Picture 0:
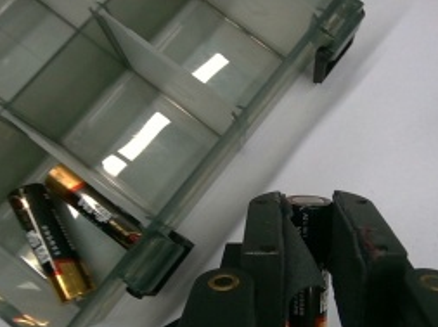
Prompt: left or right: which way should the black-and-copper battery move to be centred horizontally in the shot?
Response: right

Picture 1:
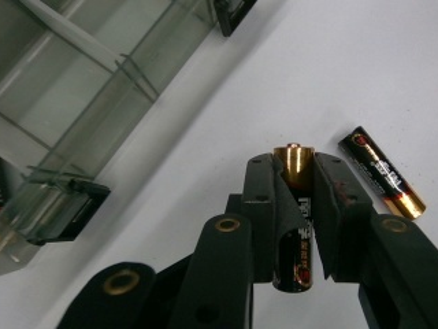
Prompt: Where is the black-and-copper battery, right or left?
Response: right

